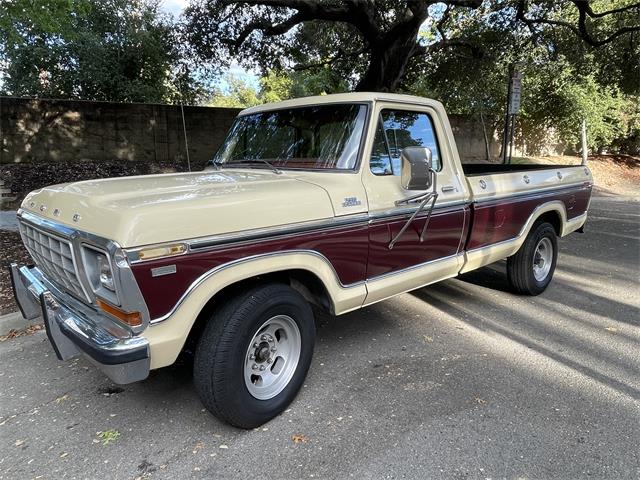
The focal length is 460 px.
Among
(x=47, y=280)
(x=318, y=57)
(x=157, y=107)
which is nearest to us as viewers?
(x=47, y=280)

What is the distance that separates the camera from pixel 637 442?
2656 millimetres

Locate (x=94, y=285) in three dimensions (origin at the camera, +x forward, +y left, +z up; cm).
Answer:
(238, 116, -23)

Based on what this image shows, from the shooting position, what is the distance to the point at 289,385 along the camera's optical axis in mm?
2965

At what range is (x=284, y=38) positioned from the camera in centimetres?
1350

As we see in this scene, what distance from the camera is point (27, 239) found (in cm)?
322

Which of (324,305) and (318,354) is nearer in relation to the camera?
(324,305)

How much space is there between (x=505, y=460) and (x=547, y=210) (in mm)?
3198

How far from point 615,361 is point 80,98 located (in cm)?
1469

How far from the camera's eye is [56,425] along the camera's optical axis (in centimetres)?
284

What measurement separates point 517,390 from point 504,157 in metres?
6.48

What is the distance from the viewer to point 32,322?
4297mm

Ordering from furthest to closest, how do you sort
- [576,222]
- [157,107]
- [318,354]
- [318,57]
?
1. [318,57]
2. [157,107]
3. [576,222]
4. [318,354]

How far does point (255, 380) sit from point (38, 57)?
14.1 m

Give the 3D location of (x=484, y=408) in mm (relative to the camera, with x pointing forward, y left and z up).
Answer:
(2992, -1061, -1086)

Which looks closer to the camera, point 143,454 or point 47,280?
point 143,454

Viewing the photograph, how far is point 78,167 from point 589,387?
10.4m

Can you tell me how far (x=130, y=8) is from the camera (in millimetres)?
13680

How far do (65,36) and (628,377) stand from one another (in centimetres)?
857

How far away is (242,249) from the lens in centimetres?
254

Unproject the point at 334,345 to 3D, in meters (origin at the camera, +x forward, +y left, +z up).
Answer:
(3.89, -0.12, -0.89)

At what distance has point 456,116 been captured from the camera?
54.7 feet

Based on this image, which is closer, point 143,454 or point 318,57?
point 143,454
